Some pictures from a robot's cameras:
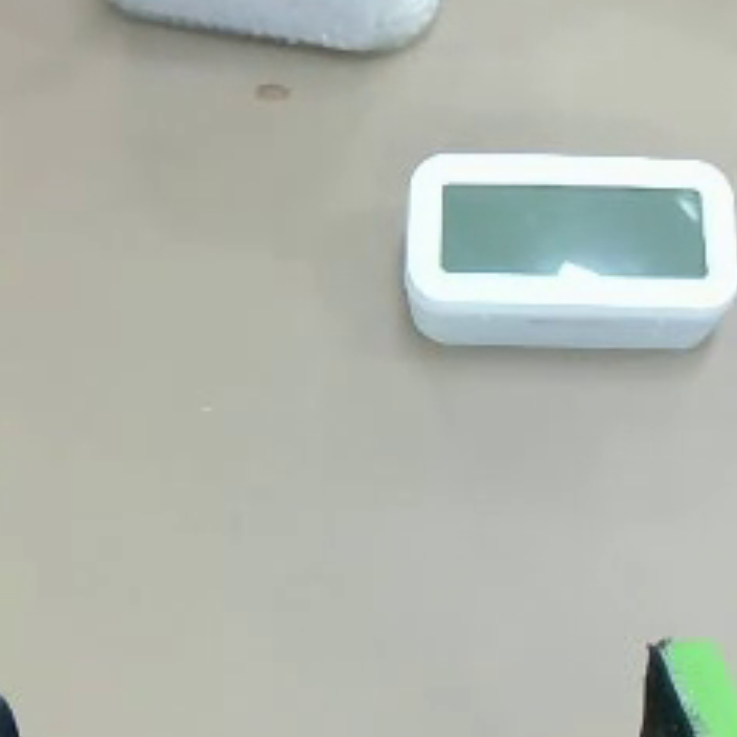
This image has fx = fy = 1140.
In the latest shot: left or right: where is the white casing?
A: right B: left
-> A
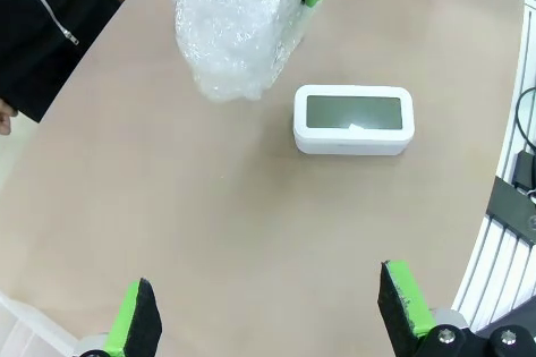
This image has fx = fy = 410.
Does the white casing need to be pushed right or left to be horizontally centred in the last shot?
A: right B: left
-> B
